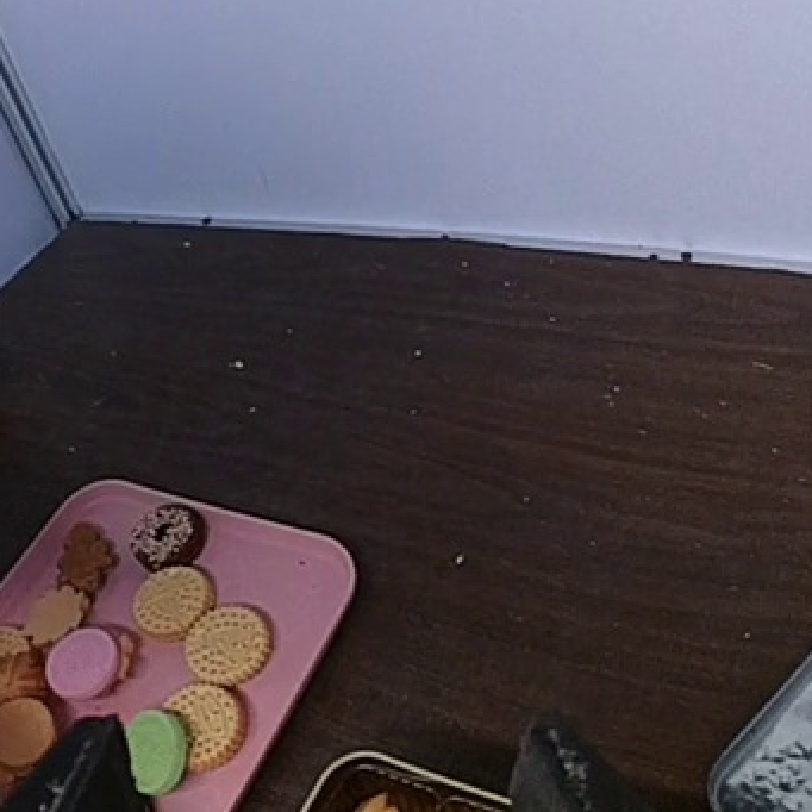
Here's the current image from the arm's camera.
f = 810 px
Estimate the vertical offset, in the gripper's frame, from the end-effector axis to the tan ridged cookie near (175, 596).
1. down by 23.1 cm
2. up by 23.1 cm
1.
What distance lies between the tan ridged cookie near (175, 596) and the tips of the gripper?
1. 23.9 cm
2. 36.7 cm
2.
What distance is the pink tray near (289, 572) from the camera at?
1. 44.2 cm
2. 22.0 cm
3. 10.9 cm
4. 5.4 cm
1.
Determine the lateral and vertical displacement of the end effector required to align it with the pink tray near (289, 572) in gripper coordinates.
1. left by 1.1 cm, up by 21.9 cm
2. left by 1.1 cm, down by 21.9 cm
2.
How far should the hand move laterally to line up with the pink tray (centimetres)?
Left by 1.1 cm
